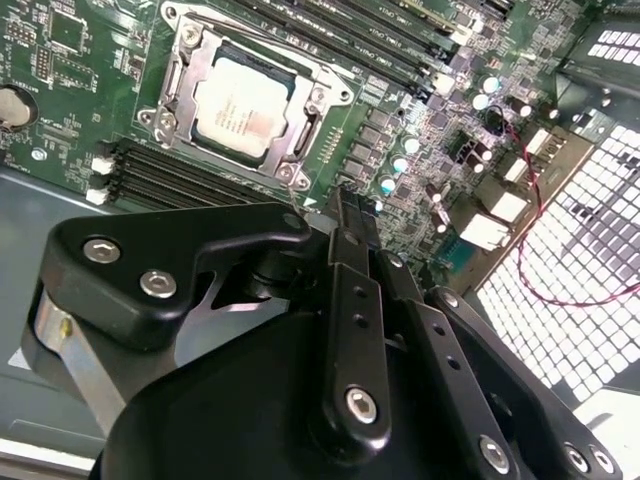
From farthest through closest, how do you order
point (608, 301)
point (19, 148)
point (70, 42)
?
point (19, 148) → point (70, 42) → point (608, 301)

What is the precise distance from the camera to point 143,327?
0.219ft

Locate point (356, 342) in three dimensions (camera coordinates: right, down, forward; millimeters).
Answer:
(7, 20, 75)

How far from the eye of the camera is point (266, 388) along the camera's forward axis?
67 millimetres

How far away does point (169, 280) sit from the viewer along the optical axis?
73mm

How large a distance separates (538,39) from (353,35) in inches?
3.68

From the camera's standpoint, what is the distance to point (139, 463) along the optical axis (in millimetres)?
49

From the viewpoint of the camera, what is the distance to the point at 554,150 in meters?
0.21

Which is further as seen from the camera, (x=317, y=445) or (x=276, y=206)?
(x=276, y=206)

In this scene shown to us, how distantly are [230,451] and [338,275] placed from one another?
0.05m

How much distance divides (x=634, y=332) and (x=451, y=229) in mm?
122

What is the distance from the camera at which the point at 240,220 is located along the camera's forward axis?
0.331 feet

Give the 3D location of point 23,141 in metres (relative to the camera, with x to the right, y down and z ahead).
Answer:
(-0.168, -0.055, 0.223)

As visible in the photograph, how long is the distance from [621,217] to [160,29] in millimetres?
228

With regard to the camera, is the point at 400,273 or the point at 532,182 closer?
the point at 400,273

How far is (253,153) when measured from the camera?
22.0cm

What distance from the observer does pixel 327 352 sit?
0.07 m

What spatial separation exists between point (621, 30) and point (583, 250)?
99 mm

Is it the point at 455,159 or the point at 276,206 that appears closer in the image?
the point at 276,206

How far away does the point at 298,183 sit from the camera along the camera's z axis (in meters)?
0.24

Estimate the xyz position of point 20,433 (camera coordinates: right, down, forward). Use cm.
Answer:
(-9.5, 6.2, 12.5)

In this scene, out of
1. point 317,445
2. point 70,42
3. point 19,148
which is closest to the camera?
point 317,445

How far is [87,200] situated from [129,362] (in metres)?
0.21
